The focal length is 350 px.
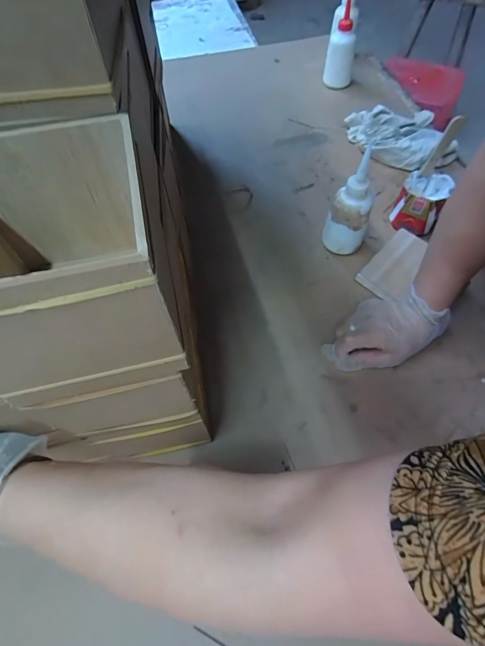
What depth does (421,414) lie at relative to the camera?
0.426 metres

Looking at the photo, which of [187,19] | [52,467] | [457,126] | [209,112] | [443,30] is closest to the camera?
[52,467]

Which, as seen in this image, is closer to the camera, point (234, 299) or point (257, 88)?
point (234, 299)

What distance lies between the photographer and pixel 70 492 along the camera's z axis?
0.210m

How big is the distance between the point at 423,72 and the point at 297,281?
1175 millimetres

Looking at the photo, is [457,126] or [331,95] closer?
[457,126]

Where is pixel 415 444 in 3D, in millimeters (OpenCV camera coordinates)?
(201, 141, 405)

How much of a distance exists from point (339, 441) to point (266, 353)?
15.1 cm

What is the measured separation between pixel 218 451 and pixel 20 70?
370mm

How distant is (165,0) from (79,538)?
1741mm

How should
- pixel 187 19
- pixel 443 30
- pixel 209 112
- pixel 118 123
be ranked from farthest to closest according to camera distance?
1. pixel 443 30
2. pixel 187 19
3. pixel 209 112
4. pixel 118 123

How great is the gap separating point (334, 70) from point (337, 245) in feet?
1.686

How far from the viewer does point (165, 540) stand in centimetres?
17.8

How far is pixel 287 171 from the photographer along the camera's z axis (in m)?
0.670

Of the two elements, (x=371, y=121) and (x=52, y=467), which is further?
(x=371, y=121)

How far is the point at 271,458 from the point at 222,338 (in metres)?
0.180

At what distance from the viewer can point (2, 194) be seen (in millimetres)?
212

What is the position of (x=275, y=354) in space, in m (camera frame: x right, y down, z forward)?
(0.047, 0.045, 0.489)

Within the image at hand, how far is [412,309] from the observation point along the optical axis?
1.444 ft

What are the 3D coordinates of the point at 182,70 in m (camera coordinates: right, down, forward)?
(-0.145, -0.617, 0.847)

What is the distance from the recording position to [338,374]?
456 millimetres

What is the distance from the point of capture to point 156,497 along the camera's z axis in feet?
0.640

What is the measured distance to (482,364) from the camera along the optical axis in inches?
17.89
